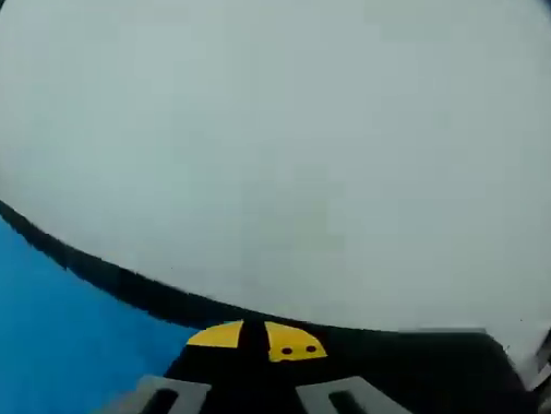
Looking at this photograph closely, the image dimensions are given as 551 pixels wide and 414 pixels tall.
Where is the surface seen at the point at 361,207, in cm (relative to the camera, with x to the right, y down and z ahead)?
(5.4, 0.0, 13.9)

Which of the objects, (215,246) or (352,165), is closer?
(352,165)

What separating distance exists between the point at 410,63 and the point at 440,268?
14.7cm

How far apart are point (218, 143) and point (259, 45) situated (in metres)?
0.070

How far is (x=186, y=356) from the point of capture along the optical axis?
7.1 cm

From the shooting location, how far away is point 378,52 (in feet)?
0.357

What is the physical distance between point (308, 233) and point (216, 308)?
9.1cm

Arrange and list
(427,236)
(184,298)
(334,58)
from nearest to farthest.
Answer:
(334,58) < (427,236) < (184,298)

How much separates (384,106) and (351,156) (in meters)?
0.039

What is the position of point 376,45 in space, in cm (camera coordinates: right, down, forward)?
(6.5, -10.0, 10.7)

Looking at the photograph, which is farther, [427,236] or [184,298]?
[184,298]

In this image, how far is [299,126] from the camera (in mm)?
130

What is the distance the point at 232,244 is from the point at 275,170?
2.34 inches

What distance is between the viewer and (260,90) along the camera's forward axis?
0.127m

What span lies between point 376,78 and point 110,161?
0.206 meters

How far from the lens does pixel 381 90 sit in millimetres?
116

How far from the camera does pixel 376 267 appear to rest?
0.149m

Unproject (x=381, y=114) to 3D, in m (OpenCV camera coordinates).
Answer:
(0.064, -0.056, 0.121)

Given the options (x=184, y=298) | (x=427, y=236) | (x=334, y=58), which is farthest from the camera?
(x=184, y=298)

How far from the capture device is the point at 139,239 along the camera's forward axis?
17.1cm

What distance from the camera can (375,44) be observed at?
0.107 m

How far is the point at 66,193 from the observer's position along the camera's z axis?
173mm

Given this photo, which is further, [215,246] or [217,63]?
[215,246]
